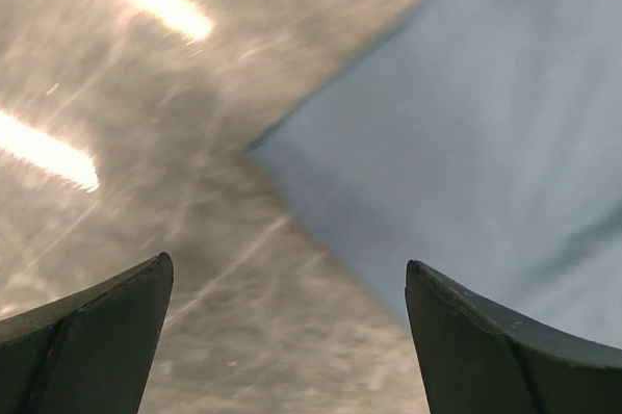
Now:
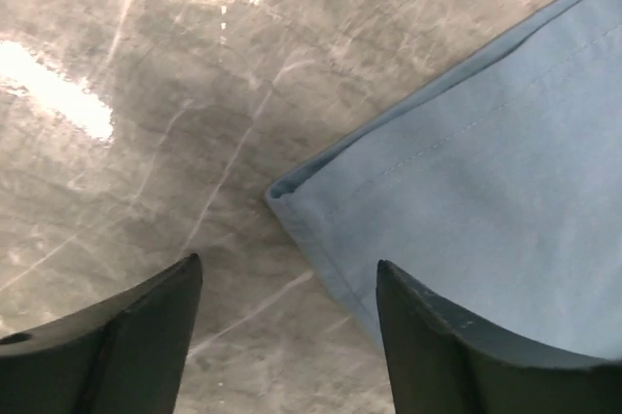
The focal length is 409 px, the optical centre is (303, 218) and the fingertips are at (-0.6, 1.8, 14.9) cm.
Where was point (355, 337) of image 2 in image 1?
[332, 270]
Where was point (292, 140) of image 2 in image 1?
[257, 109]
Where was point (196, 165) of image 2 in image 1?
[184, 136]
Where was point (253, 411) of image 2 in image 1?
[256, 347]
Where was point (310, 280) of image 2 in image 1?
[288, 223]
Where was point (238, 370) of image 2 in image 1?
[239, 309]
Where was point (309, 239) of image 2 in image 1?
[282, 187]
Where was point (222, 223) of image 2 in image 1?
[210, 181]
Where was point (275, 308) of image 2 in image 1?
[262, 250]
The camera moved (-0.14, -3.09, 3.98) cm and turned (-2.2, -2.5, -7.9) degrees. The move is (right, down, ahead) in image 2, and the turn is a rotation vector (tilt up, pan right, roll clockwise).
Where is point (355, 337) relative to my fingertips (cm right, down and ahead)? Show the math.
Match in image 1: (332, 270)
Lens distortion: small
Without the rotation = (332, 270) rotated by (2.2, 2.5, 7.9) degrees = (343, 259)
Parallax in y = 259 - 337 = -78 px
Pixels from centre = 259 - 218 = 41 px
Depth = (focal length * move down - pixels from centre * move ahead) / parallax = (409 * (-3.09) - 41 * 3.98) / (-78) = (-1263.81 - 163.18) / (-78) = -1426.99 / (-78) = 18.3 cm
Right of the camera = (x - centre x) * depth / focal length = (355 - 303) * 18.3 / 409 = 2.3 cm
Down from the camera = (y - centre y) * depth / focal length = (337 - 218) * 18.3 / 409 = 5.3 cm
From the fingertips = (right, down, depth) - fingertips = (2.3, 5.3, 18.3) - (-0.6, 1.8, 14.9) = (2.9, 3.5, 3.4) cm
Is that point where the fingertips would close? no
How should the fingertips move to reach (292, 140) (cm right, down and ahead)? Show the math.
Match in image 1: (257, 109)
Lens distortion: small
Without the rotation = (257, 109) rotated by (2.2, 2.5, 7.9) degrees = (291, 88)
Parallax in y = 88 - 140 = -52 px
Pixels from centre = 88 - 218 = -130 px
Depth = (focal length * move down - pixels from centre * move ahead) / parallax = (409 * (-3.09) - (-130) * 3.98) / (-52) = (-1263.81 - (-517.4)) / (-52) = -746.41 / (-52) = 14.4 cm
Right of the camera = (x - centre x) * depth / focal length = (292 - 303) * 14.4 / 409 = -0.4 cm
Down from the camera = (y - centre y) * depth / focal length = (140 - 218) * 14.4 / 409 = -2.7 cm
From the fingertips = (right, down, depth) - fingertips = (-0.4, -2.7, 14.4) - (-0.6, 1.8, 14.9) = (0.2, -4.5, -0.5) cm
Is that point where the fingertips would close? no
